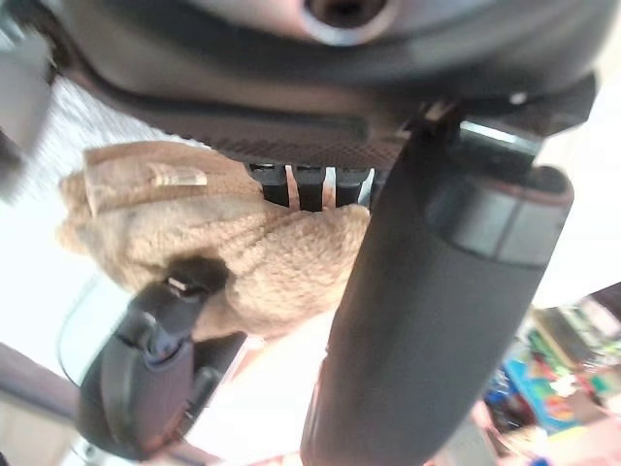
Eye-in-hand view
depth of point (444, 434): 68 millimetres.
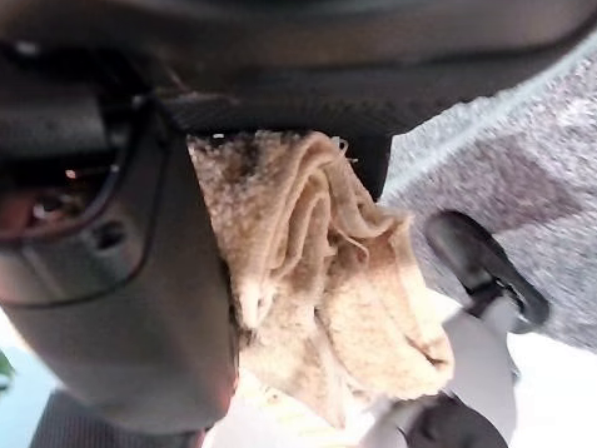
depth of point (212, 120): 78 millimetres.
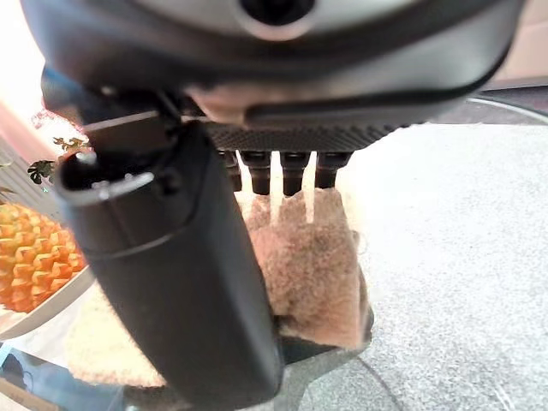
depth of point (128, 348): 132 millimetres.
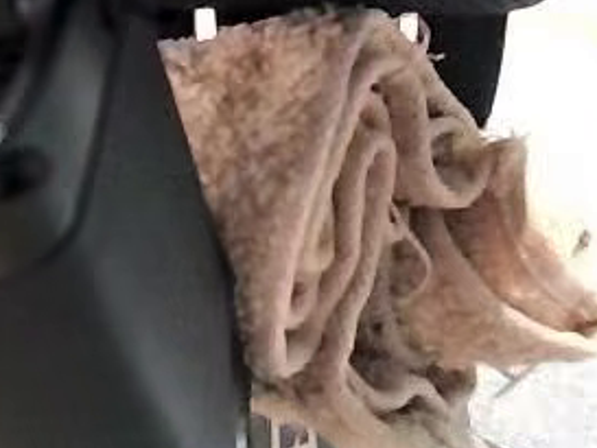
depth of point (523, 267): 120 millimetres.
